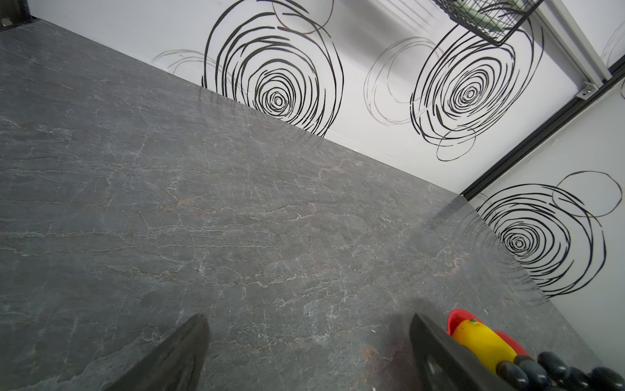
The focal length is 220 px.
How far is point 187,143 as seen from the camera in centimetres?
31.2

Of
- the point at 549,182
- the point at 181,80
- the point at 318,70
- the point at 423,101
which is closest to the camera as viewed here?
the point at 181,80

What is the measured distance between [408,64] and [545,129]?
0.52m

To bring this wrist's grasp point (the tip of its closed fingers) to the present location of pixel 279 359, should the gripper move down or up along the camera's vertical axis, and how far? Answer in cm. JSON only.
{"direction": "down", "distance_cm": 8.4}

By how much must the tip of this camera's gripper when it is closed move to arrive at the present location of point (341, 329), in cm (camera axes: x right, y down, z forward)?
(3.4, 8.5, 14.4)

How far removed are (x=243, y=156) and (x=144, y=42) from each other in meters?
0.31

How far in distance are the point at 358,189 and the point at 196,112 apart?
330mm

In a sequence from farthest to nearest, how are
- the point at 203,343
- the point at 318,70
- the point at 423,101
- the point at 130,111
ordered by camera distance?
1. the point at 423,101
2. the point at 318,70
3. the point at 130,111
4. the point at 203,343

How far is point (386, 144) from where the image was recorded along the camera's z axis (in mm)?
646

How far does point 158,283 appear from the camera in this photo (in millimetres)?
188

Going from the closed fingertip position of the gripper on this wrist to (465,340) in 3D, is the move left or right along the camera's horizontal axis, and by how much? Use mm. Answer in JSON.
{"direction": "right", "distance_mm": 167}

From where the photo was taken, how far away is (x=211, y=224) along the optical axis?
0.815 ft

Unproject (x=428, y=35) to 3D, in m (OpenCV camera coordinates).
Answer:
(0.260, -0.336, 0.482)

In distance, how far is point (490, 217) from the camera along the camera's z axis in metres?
0.76

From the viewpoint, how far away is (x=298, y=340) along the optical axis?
0.21 metres

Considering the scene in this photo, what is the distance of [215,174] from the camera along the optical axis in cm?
30.0

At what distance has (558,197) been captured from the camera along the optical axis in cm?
62.9

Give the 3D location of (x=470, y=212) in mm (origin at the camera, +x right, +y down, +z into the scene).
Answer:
(517, 46, 705)

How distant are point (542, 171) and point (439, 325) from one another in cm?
68.4

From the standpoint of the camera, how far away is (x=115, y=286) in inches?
6.82

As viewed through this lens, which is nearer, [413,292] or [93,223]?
[93,223]

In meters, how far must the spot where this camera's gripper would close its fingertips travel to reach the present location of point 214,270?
0.16

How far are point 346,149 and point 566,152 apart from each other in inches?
25.73

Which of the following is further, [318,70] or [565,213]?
[565,213]

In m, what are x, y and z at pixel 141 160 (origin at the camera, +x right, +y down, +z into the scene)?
(-0.201, -0.041, 0.259)

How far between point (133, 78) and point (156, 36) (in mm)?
122

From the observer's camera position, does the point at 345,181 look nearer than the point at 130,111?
No
